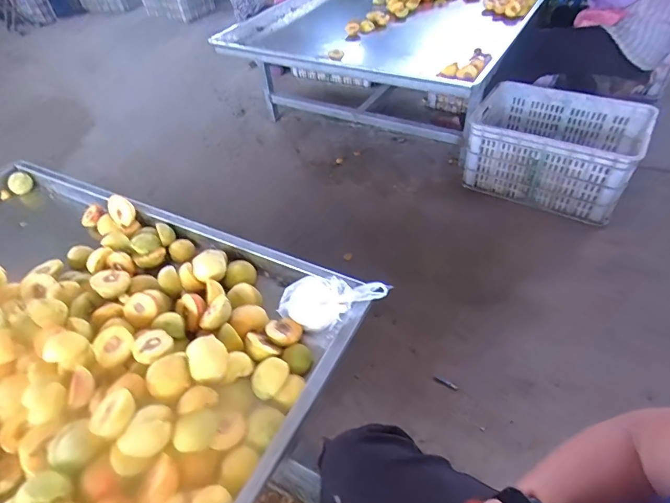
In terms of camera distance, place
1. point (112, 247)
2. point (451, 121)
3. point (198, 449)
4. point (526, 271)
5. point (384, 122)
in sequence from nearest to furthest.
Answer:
point (198, 449), point (112, 247), point (526, 271), point (384, 122), point (451, 121)

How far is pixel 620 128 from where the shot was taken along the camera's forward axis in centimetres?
165.4

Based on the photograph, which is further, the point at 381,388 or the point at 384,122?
the point at 384,122

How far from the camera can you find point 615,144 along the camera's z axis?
5.440ft

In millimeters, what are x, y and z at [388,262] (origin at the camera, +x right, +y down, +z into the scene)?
(282, 60, 2222)

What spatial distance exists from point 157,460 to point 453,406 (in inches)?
29.04

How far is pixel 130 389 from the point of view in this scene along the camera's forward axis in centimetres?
63.4

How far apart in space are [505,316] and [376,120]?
125.8 centimetres

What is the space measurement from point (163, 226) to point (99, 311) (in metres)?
0.249

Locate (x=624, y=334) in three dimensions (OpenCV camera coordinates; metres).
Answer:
(0.845, 0.243, 1.219)

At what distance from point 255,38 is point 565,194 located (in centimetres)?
160.4

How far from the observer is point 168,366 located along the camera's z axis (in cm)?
64.0

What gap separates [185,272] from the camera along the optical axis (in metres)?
0.816

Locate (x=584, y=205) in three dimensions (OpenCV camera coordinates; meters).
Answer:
(0.893, -0.166, 1.498)

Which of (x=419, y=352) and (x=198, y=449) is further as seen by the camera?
(x=419, y=352)

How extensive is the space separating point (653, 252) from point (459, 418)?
2.855 feet

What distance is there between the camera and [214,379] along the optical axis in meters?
0.621

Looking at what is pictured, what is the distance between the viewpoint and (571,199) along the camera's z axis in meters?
1.524

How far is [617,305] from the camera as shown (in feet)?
4.122

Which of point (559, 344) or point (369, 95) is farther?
point (369, 95)

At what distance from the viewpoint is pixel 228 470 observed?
579 millimetres

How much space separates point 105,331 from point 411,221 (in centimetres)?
151.9

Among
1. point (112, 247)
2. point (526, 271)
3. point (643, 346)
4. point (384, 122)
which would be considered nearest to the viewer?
point (112, 247)
